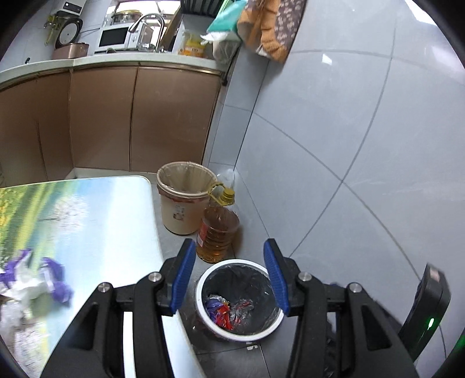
**Question:** With the gripper opened to 16cm, will the beige lined bin fit between the fingers? (yes/no)
**Answer:** No

**Question:** How long would the beige lined bin be if I held it up to a ruler? (in cm)
**Answer:** 35.8

**Question:** Who is nearer to the camera, the black liner or the beige lined bin?
**Answer:** black liner

